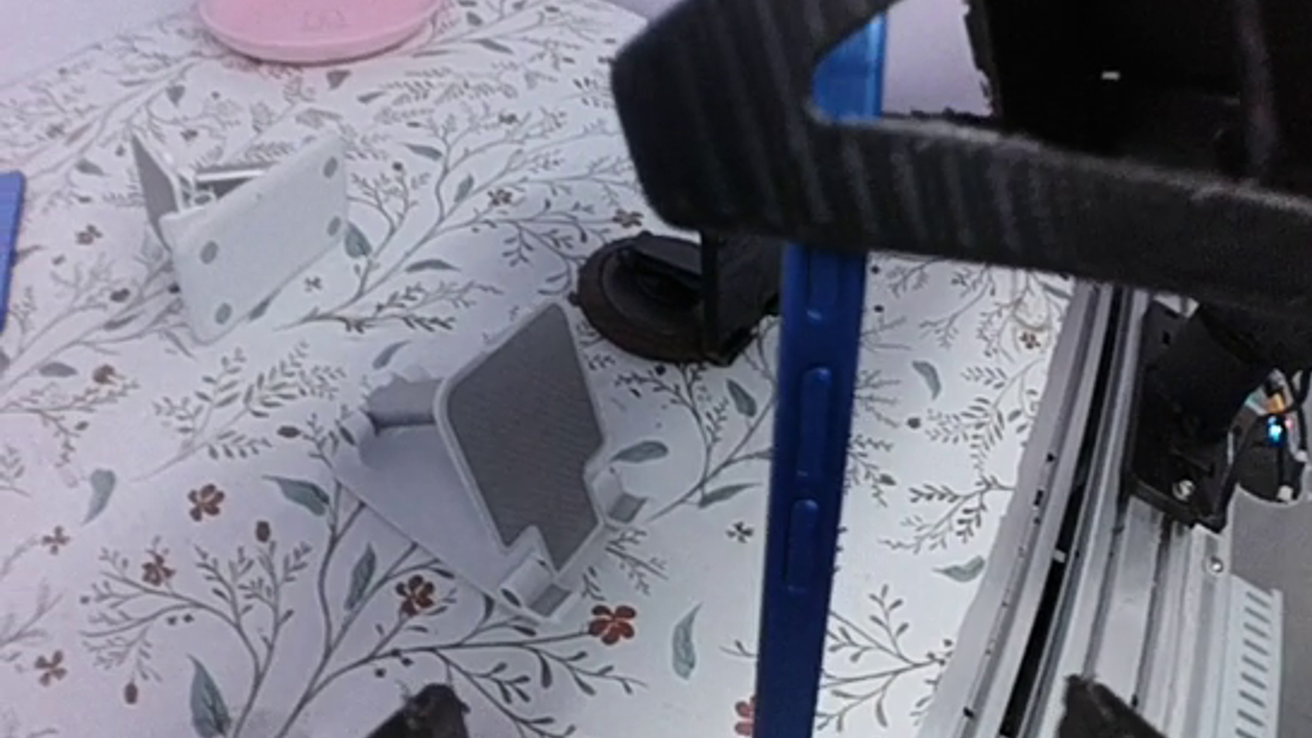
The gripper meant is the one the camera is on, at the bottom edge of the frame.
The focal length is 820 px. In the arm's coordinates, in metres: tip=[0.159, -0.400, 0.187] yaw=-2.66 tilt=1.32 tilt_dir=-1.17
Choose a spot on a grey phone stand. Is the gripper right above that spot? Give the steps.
Grey phone stand: pixel (493, 453)
Spot straight below the gripper: (763, 735)
Error right in the picture ≈ -0.054 m
Error up in the picture ≈ 0.121 m
Picture right, in the arm's axes = (cos(yaw), sin(yaw)) = (cos(-2.66), sin(-2.66)) = (-0.886, -0.463)
Picture up, in the arm's axes = (-sin(yaw), cos(yaw)) = (0.463, -0.886)
Move = error right × picture right + error up × picture up = -0.054 × (-0.886, -0.463) + 0.121 × (0.463, -0.886) = (0.104, -0.082) m
Target = tip + move = (0.159, -0.400) + (0.104, -0.082) = (0.263, -0.482) m
Length of the move = √(0.104² + (-0.082)²) = 0.132 m
Lined up (within 0.02 m)? 0.132 ≥ 0.02, so no
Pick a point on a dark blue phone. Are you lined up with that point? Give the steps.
Dark blue phone: pixel (806, 477)
Spot straight below the gripper: (763, 735)
Error right in the picture ≈ -0.006 m, ignoring height (the point only appears right of the landing spot because of the viewpoint)
Error up in the picture ≈ 0.015 m
Picture right, in the arm's axes = (cos(yaw), sin(yaw)) = (cos(-2.66), sin(-2.66)) = (-0.886, -0.463)
Picture up, in the arm's axes = (-sin(yaw), cos(yaw)) = (0.463, -0.886)
Move = error right × picture right + error up × picture up = -0.006 × (-0.886, -0.463) + 0.015 × (0.463, -0.886) = (0.012, -0.011) m
Target = tip + move = (0.159, -0.400) + (0.012, -0.011) = (0.171, -0.411) m
Length of the move = √(0.012² + (-0.011)²) = 0.016 m
Lined up (within 0.02 m)? 0.016 < 0.02, so yes
